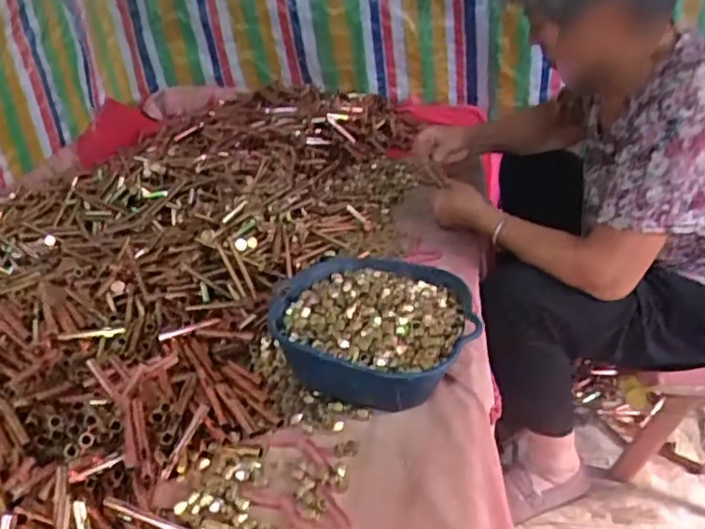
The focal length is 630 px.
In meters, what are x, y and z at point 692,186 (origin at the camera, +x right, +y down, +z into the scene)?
(0.448, -0.103, 0.825)

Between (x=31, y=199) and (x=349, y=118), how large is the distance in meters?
0.701

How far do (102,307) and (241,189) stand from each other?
11.60 inches

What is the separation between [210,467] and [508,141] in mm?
844

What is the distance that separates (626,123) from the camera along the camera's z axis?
0.908 meters

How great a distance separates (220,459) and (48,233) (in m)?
0.691

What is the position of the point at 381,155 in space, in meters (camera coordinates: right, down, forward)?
(0.067, -0.249, 1.424)

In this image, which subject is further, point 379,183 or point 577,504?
point 379,183

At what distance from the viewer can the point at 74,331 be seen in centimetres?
82.2

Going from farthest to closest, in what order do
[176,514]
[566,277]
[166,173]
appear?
[166,173] > [566,277] > [176,514]

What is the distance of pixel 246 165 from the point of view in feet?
3.803

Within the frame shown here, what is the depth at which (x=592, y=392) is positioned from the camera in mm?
1329

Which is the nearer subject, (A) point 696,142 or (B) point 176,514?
(B) point 176,514

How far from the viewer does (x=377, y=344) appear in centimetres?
64.3

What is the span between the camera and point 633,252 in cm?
85.8

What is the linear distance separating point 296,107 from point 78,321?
823 mm

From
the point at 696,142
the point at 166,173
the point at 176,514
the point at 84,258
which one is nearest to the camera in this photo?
the point at 176,514

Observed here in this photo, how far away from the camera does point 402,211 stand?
1138 mm

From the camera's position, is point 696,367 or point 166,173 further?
point 166,173

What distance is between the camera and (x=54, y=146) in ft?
4.699

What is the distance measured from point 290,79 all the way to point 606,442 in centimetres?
109.5

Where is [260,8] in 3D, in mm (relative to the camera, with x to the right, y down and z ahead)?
(-213, -595, 1457)

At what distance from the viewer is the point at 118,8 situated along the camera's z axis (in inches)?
61.07
